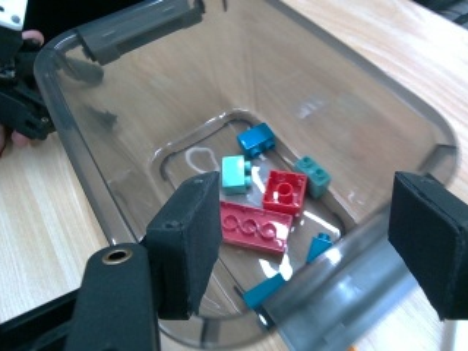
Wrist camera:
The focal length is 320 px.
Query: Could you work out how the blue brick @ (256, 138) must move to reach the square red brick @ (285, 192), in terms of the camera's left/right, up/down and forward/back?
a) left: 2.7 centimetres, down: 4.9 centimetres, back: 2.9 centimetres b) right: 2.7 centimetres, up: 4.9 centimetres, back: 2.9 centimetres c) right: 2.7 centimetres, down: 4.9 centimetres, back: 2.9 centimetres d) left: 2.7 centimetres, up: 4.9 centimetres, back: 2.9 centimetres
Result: c)
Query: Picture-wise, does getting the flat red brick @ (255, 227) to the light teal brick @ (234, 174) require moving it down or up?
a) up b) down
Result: a)
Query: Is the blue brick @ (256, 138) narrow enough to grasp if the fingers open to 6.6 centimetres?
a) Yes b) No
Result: a)
